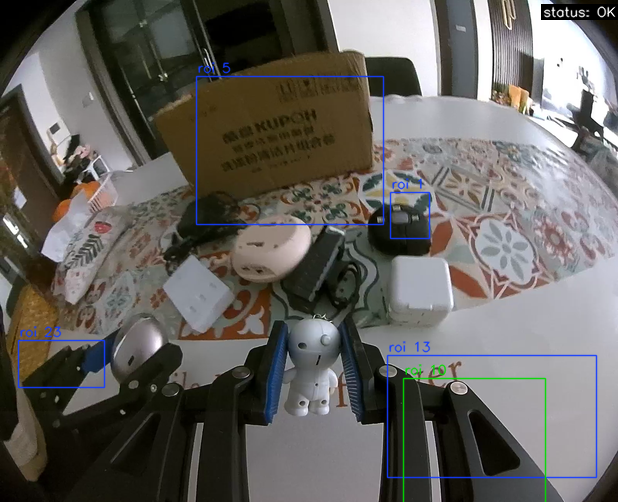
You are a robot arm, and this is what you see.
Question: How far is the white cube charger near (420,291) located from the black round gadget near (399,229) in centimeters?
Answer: 5.9 cm

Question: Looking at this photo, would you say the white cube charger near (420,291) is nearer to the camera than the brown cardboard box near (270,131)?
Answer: yep

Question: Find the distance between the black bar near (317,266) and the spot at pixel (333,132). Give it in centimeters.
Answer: 15.8 cm

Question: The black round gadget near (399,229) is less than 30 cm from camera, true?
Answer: yep

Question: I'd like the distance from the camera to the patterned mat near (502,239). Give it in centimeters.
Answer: 18.1 cm

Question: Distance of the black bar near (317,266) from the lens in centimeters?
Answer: 17.3 cm

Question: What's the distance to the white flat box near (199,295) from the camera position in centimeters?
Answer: 19.4 cm

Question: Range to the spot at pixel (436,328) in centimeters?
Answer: 15.3 cm

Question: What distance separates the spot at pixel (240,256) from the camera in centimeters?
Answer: 18.2 cm

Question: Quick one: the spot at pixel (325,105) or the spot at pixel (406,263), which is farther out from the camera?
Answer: the spot at pixel (325,105)

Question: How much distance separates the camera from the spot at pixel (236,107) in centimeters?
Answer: 19.1 cm

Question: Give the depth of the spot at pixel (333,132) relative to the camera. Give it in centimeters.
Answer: 23.0 cm

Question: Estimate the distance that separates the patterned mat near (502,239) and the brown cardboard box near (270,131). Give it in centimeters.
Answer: 26.4 cm

